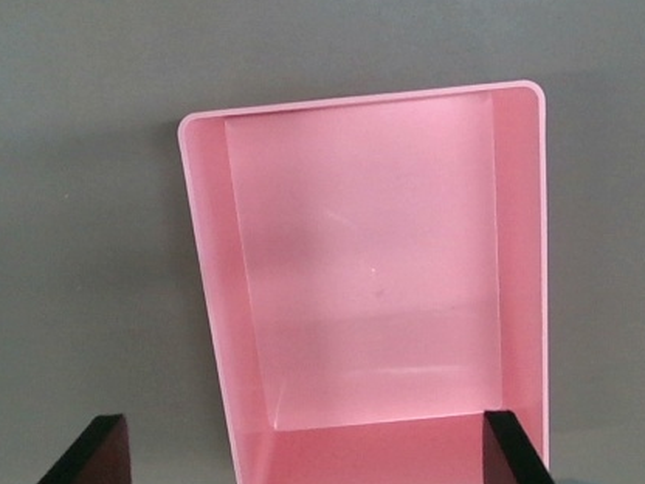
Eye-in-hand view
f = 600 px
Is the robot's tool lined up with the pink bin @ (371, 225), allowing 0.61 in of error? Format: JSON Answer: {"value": false}
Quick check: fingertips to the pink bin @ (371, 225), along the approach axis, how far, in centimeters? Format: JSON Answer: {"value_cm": 34.9}
